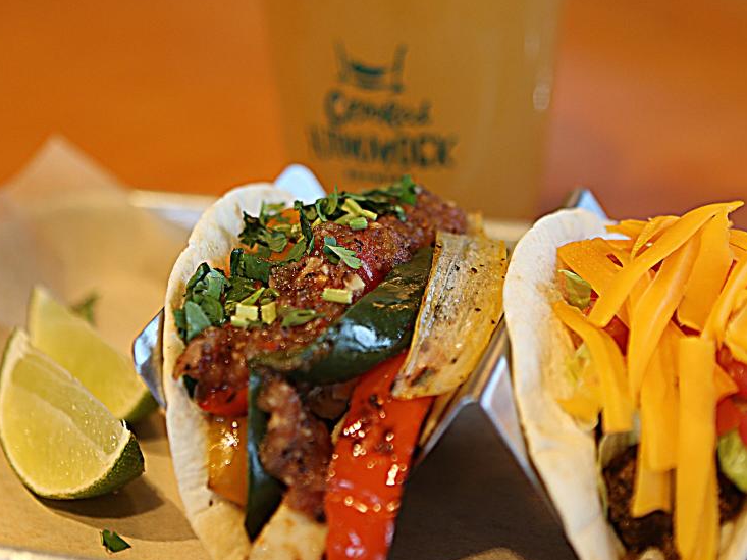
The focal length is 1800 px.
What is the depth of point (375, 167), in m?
0.456
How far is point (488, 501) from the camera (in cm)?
34.2
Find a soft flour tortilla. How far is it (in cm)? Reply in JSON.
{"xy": [577, 445], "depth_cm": 32.0}
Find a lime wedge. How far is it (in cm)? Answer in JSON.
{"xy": [59, 428], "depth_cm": 36.2}
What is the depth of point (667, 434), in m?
0.314
